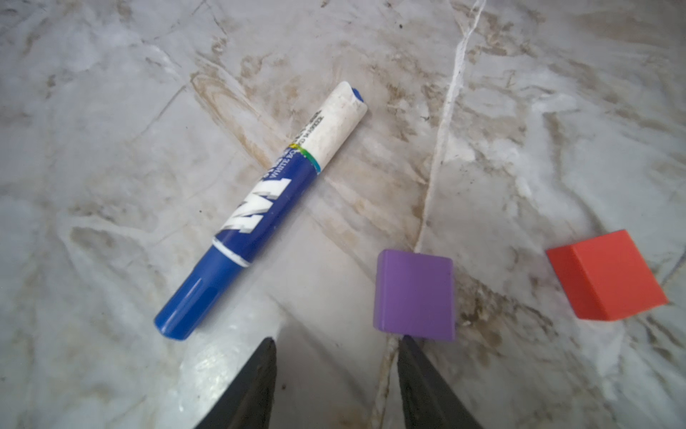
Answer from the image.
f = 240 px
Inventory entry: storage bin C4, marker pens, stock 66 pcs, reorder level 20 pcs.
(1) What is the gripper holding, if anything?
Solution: Nothing
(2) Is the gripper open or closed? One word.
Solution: Open
(3) Is the surface at (x=346, y=44) more distant from the camera than 11 cm? Format: JSON
Solution: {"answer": true}
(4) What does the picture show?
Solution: A blue and white whiteboard marker, a purple cube and a red cube lie on a marbled surface, with two dark gripper fingers at the bottom edge.
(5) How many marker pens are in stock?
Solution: There are 66 pcs in stock.
